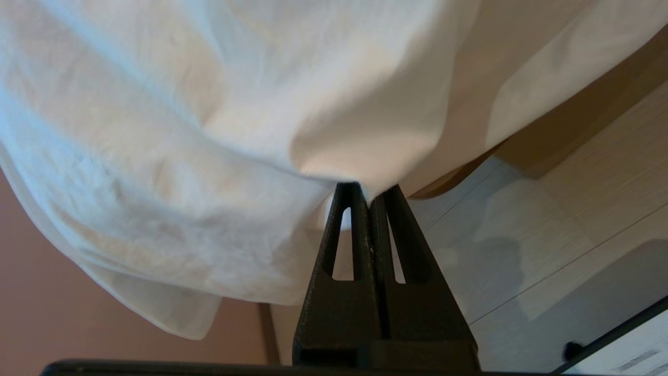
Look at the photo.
Determine the distance from the point at x=40, y=178 to the point at x=177, y=175.
(A) 10.6 cm (B) 22.8 cm
A
Give the depth of the point at x=177, y=175 relative to the camera.
(A) 4.8 cm (B) 17.1 cm (C) 9.0 cm
B
When you look at this photo, can you tell me which of the two, the point at x=120, y=116 or the point at x=618, y=286, is positioned farther away from the camera that took it?
(A) the point at x=120, y=116 (B) the point at x=618, y=286
B
The point at x=40, y=178 is it farther from camera than the point at x=47, y=99?
(A) Yes (B) No
A
